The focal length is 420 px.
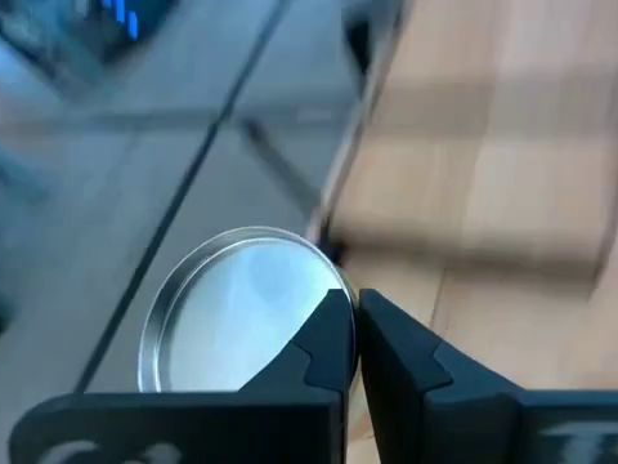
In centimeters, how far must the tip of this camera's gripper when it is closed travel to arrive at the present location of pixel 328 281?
1.0

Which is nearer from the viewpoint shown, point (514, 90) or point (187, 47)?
point (514, 90)

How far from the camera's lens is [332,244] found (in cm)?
37.0

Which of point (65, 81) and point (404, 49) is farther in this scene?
point (65, 81)

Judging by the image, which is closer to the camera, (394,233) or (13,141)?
(394,233)

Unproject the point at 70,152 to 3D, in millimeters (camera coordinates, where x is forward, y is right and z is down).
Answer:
(2582, -1476, -488)

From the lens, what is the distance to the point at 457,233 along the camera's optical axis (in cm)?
31.5

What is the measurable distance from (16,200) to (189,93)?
1300 mm

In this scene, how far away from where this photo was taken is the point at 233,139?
75.85 inches

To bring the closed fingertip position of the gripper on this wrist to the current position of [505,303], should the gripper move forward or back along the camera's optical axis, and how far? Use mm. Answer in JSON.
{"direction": "forward", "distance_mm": 208}

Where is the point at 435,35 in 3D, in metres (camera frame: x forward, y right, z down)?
(0.440, 0.134, -0.208)

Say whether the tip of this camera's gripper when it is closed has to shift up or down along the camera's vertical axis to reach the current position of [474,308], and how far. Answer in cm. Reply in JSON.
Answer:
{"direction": "down", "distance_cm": 4.0}

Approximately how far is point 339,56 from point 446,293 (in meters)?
1.803

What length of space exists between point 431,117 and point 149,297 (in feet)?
4.916

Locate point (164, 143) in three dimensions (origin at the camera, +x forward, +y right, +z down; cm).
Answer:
(216.7, -74.9, -45.5)

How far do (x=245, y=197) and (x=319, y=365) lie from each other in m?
1.656

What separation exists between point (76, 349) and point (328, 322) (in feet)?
6.214

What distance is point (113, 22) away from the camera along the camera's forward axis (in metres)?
2.684

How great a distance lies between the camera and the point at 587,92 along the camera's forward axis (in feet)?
1.081

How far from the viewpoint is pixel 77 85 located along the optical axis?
308.3 centimetres

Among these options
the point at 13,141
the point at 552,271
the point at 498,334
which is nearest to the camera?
the point at 552,271

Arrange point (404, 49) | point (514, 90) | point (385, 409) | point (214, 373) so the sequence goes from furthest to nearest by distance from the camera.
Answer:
point (404, 49) > point (514, 90) > point (214, 373) > point (385, 409)

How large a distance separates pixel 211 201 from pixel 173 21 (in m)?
1.873

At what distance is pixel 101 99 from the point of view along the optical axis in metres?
2.784

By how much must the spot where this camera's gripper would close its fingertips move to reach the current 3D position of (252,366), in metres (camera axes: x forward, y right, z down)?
(0.007, -0.027, 0.018)

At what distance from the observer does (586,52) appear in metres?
0.349

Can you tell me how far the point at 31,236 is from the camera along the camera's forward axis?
2272 millimetres
